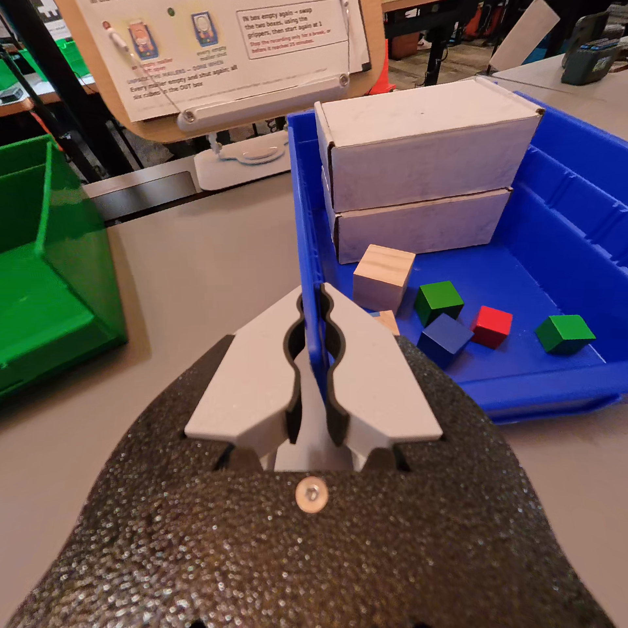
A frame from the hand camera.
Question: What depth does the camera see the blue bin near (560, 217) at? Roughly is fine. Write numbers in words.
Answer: Twenty centimetres

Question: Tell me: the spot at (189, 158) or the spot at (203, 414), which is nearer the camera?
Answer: The spot at (203, 414)

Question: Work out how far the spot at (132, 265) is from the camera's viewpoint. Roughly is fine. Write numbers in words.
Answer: Thirty-one centimetres

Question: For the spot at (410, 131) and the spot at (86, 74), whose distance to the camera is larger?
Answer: The spot at (86, 74)

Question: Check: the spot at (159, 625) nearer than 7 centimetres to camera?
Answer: Yep

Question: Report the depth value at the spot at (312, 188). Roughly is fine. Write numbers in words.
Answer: Thirty-one centimetres

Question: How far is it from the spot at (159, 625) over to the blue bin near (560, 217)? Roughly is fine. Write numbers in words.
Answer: Twenty-nine centimetres

